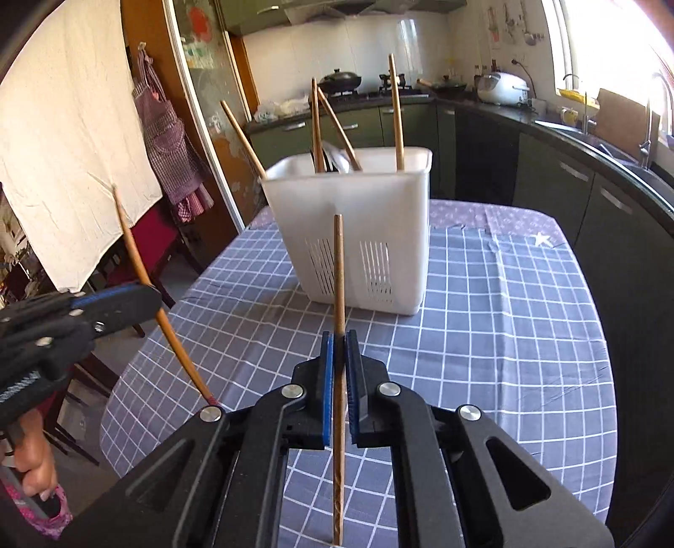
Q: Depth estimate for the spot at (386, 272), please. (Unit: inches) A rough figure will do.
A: 9 in
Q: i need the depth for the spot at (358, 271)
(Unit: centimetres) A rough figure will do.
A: 24 cm
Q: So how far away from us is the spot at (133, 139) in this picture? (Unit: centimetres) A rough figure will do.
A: 80 cm
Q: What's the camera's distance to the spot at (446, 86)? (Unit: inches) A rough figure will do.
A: 52 in
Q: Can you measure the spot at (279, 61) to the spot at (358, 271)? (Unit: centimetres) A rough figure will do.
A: 218 cm
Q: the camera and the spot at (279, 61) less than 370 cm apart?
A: yes
